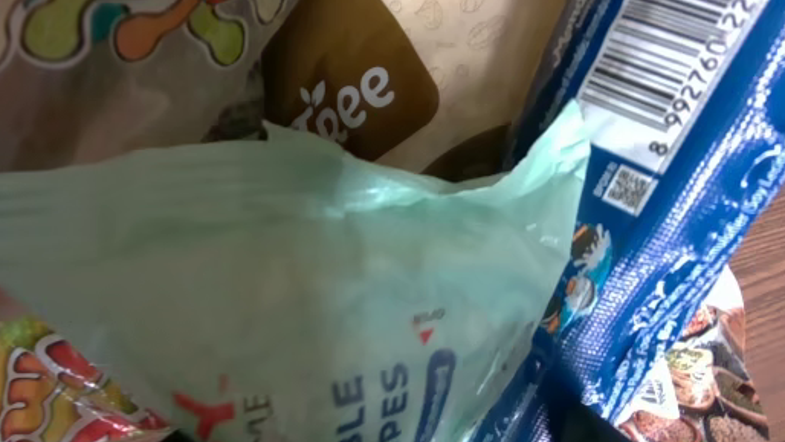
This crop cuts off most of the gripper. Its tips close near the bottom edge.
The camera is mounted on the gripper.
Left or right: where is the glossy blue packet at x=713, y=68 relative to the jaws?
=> right
